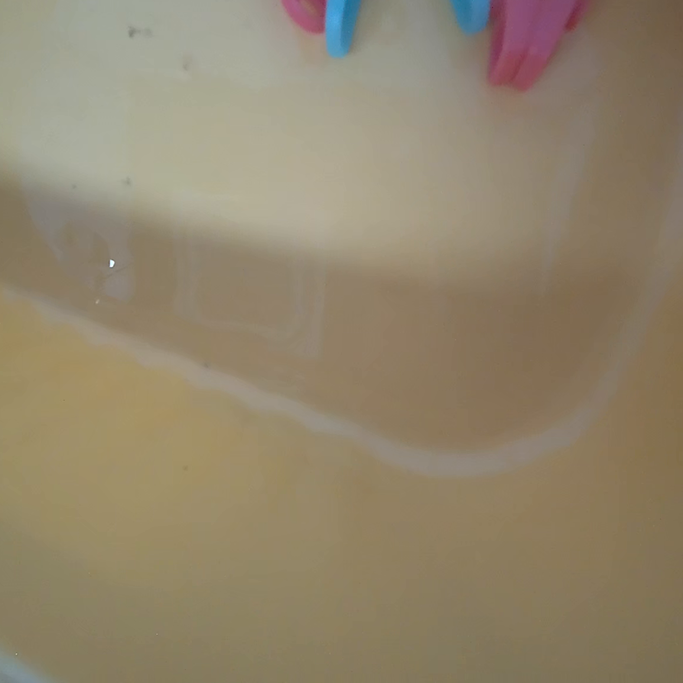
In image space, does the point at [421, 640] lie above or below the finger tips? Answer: Below.
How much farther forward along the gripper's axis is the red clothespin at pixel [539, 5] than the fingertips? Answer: 2.4 centimetres.
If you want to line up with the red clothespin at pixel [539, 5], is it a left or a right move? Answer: Right.
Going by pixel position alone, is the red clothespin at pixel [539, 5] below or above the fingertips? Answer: Above.
